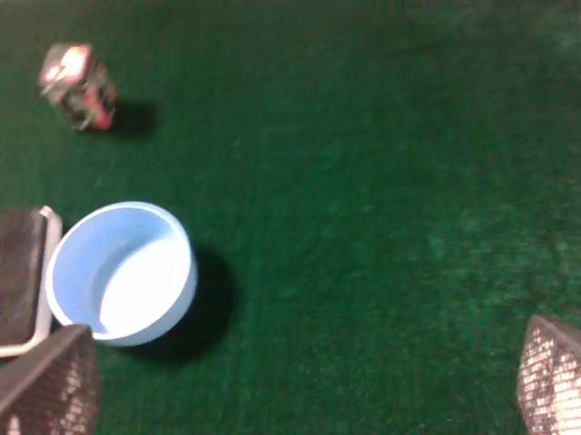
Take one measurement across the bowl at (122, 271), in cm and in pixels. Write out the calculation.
Physical size: about 11.6 cm
Edges: (60, 242), (191, 302)
Size in the image = sqrt((191 - 60)^2 + (302 - 242)^2) = 144 px
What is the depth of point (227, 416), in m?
0.444
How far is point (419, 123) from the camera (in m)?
0.549
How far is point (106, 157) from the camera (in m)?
0.553
